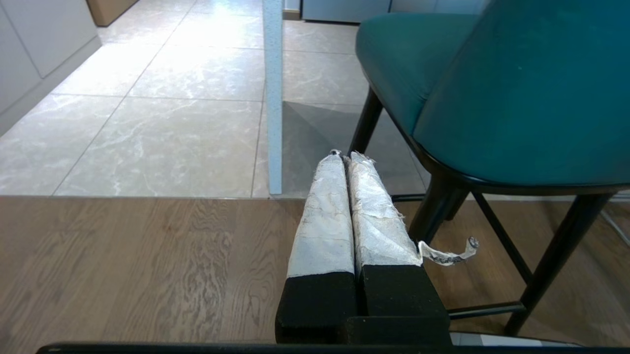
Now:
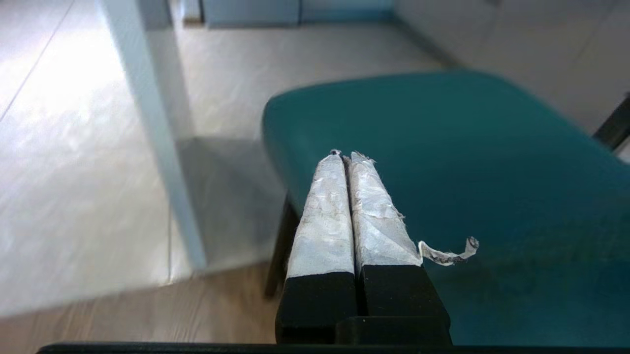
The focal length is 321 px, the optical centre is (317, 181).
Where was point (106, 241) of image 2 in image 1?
[207, 163]
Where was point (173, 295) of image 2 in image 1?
[252, 208]
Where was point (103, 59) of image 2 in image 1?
[218, 37]
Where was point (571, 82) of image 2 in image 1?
out of view
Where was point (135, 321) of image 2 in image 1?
[222, 219]
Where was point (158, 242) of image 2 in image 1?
[246, 170]
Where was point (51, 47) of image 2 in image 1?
[181, 26]
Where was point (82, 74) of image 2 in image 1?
[201, 47]
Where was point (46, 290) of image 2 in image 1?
[163, 186]
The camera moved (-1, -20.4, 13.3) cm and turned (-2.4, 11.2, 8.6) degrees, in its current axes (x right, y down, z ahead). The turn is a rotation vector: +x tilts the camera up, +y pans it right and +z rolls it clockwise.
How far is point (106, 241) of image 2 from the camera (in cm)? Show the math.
Match in image 1: (207, 163)
Lens distortion: small
With the camera's turn undone = (207, 163) rotated by (2.4, -11.2, -8.6) degrees = (128, 170)
Shift in y = 170 − 241 = -71 px
Pixels from centre = 170 − 181 = -11 px
Depth = (focal length × move down − pixels from centre × move ahead) ÷ shift = (321 × (-20.4) − (-11) × 13.3) ÷ (-71) = (-6548.4 − (-146.3)) ÷ (-71) = -6402.1 ÷ (-71) = 90.2 cm
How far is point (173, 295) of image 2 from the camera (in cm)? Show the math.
Match in image 1: (252, 208)
Lens distortion: small
With the camera's turn undone = (252, 208) rotated by (2.4, -11.2, -8.6) degrees = (188, 211)
Shift in y = 211 − 295 = -84 px
Pixels from centre = 211 − 181 = 30 px
Depth = (focal length × move down − pixels from centre × move ahead) ÷ shift = (321 × (-20.4) − 30 × 13.3) ÷ (-84) = (-6548.4 − 399) ÷ (-84) = -6947.4 ÷ (-84) = 82.7 cm
